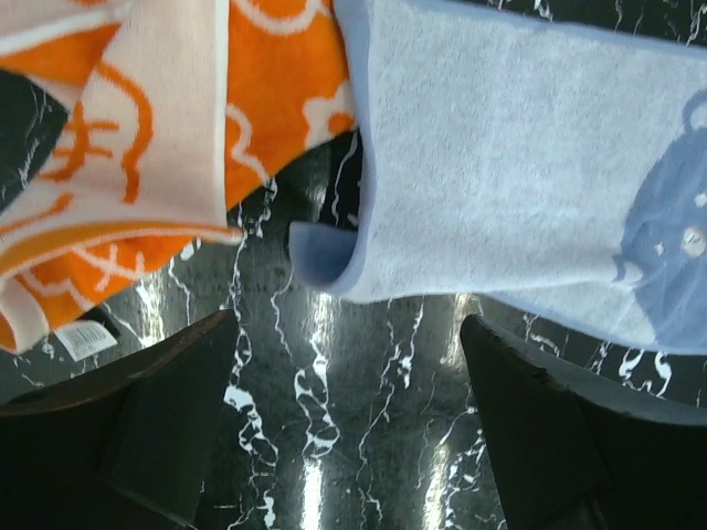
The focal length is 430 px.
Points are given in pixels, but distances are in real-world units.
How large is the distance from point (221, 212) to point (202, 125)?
0.050 meters

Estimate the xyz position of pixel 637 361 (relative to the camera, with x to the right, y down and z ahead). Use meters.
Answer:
(0.260, 0.085, 0.392)

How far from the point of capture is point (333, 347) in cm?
30.9

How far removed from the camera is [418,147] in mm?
284

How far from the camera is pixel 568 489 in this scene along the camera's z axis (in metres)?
0.077

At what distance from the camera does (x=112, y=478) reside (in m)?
0.072

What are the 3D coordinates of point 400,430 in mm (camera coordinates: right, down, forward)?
(36, 129, 345)

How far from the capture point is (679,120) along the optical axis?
1.081ft

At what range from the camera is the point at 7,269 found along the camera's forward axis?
0.176 m

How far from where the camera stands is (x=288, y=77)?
22.5cm

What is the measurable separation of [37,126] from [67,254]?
0.235ft

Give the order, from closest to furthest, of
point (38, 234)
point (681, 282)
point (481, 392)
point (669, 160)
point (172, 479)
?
point (172, 479) → point (481, 392) → point (38, 234) → point (669, 160) → point (681, 282)

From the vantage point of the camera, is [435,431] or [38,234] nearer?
[38,234]

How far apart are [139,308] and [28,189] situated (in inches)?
3.60

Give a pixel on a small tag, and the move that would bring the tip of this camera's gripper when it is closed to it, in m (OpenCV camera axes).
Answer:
(83, 337), offset (-0.166, 0.023, 0.114)

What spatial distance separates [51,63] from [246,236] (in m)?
0.130

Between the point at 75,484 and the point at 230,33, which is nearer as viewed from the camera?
the point at 75,484

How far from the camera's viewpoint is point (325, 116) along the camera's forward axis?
240mm
